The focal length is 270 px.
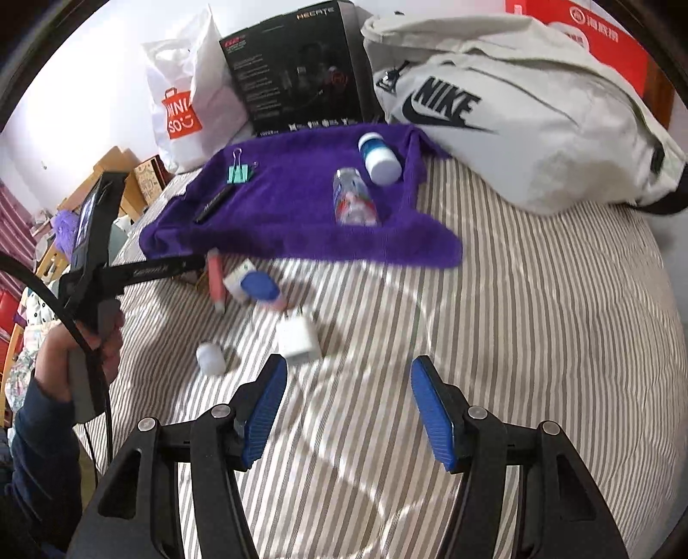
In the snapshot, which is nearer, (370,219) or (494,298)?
(494,298)

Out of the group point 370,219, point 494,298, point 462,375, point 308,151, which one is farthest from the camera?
point 308,151

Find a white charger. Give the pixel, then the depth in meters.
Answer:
(298, 338), 0.179 meters

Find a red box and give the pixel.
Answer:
[602, 38]

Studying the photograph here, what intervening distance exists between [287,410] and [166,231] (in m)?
0.273

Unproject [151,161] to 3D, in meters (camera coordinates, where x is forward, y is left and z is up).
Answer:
(0.599, 0.643, 0.426)

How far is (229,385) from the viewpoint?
19.3 centimetres

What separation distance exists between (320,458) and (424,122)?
35.6cm

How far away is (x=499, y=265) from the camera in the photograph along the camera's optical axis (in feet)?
0.668

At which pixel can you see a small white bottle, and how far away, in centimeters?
(211, 357), 19.0 centimeters

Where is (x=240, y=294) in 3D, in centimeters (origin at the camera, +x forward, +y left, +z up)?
(21.8, 9.6, -0.2)

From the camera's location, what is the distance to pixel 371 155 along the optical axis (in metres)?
0.262

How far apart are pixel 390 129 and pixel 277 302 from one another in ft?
0.867

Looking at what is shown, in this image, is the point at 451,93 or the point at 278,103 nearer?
the point at 451,93

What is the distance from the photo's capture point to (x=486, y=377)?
16.0cm

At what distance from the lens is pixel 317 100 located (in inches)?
13.55

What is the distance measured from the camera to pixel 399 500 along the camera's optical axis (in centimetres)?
12.9

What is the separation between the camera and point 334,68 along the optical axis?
0.945 ft

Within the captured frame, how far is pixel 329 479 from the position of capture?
14.4cm

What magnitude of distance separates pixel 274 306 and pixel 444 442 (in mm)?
173
